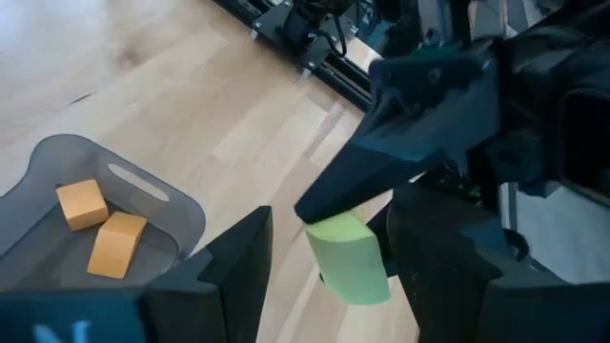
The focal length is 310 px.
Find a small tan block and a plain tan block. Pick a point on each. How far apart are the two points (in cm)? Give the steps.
Small tan block: at (81, 199), depth ≈ 26.5 cm
Plain tan block: at (119, 233), depth ≈ 26.8 cm
Difference across the image ≈ 4.4 cm
Depth difference = 26.8 − 26.5 = 0.3 cm
Distance = √(difference across the image² + depth difference²) = √(4.4² + 0.3²) = 4.4 cm
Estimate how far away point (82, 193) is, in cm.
26.7
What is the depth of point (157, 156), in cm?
34.8
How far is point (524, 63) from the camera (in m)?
0.126
